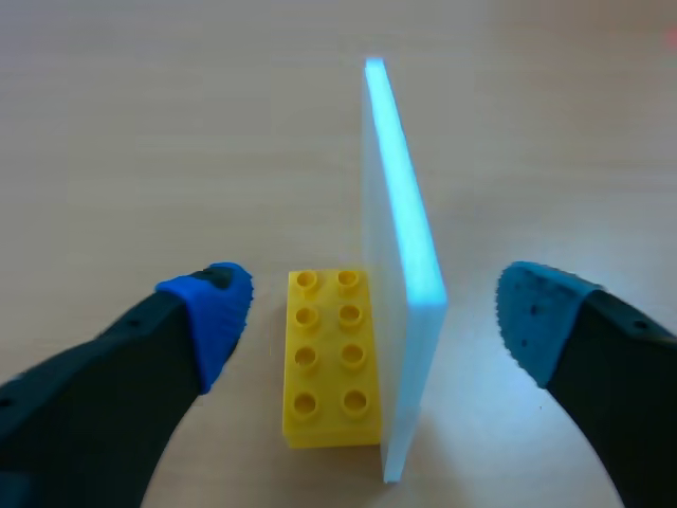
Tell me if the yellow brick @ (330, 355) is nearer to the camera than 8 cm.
no
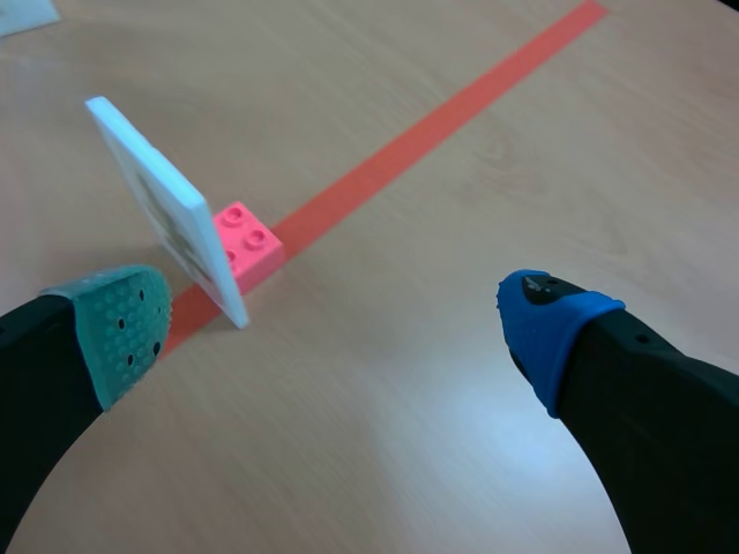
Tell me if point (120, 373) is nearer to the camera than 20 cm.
yes
